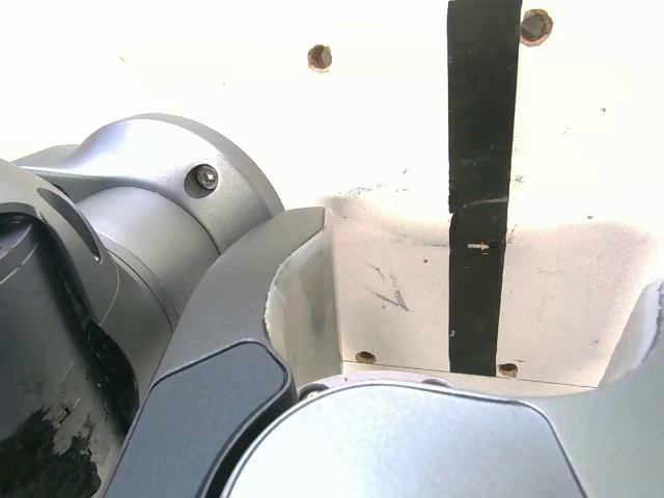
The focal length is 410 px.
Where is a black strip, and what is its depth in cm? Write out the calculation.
Location: (482, 187)
Edges: (449, 188), (508, 188)
Span in pixels = 508 - 449 = 59 px
True span ≈ 2.0 cm
Depth = focal length * true span / span in pixels = 410 * 2.0 / 59 = 13.9 cm
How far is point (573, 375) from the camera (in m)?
0.172
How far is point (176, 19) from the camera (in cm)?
13.9
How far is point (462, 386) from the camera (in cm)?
19.0
